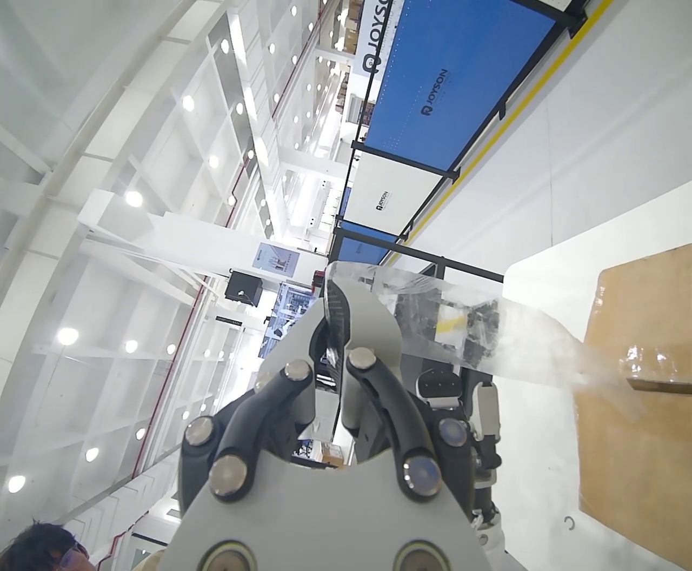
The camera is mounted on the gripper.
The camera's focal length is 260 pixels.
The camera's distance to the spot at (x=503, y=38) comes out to 5.0 ft.
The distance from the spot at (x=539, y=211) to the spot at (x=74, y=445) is 18.0 ft.
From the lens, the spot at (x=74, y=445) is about 10.4 ft away.
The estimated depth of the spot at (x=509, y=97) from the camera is 6.2 ft.
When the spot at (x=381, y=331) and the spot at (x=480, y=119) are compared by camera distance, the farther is the spot at (x=480, y=119).
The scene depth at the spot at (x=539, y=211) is 4.6 ft.
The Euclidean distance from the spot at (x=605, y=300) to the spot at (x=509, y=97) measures 8.1 ft.
